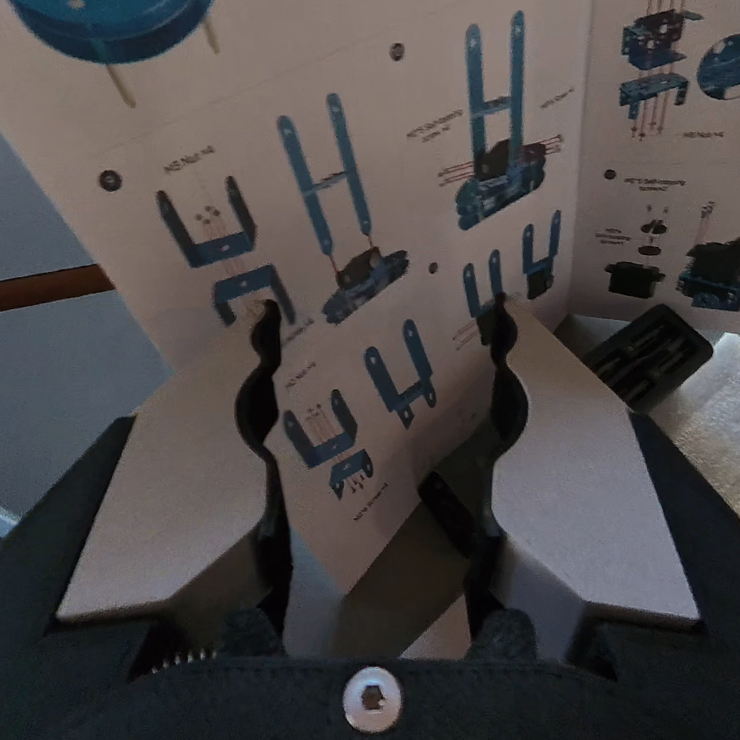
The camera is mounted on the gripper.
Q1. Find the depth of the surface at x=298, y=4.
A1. The depth is 11.6cm.

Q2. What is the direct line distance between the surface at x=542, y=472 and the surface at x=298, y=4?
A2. 11.7cm

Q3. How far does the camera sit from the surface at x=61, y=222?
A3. The depth is 28.4cm.

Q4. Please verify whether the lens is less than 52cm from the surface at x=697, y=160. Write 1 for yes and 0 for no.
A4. 1

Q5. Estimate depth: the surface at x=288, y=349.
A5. The depth is 14.5cm.

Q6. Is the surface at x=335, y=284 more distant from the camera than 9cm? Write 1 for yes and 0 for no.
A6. 1

